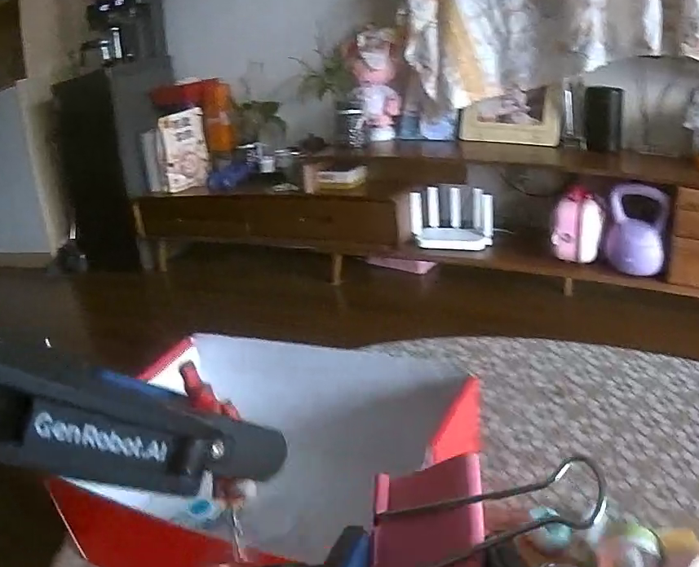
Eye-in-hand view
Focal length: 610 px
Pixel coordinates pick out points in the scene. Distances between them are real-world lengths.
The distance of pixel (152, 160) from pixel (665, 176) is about 185.9 cm.
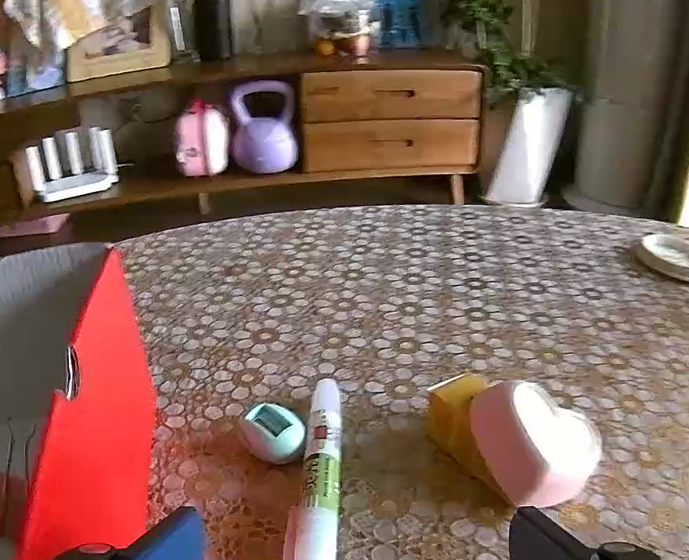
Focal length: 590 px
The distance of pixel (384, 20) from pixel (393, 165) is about 50.2 cm.
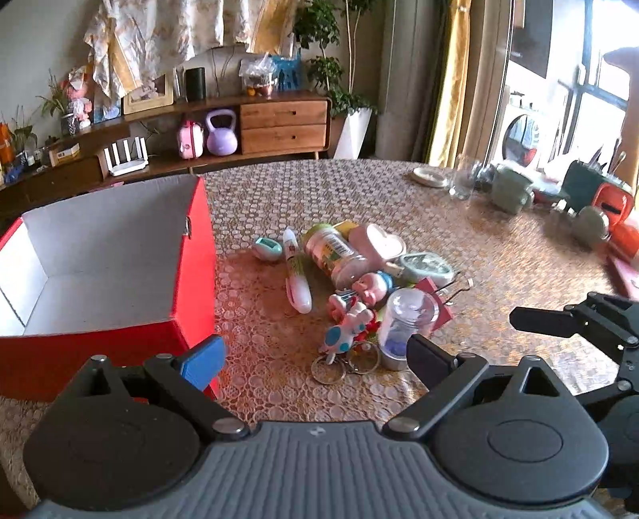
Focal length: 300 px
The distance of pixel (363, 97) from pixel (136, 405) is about 189.6 cm.
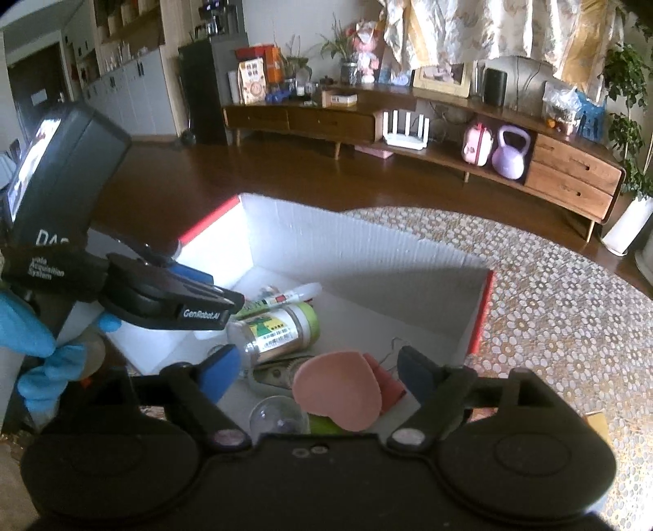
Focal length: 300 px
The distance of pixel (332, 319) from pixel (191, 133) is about 253.0 cm.
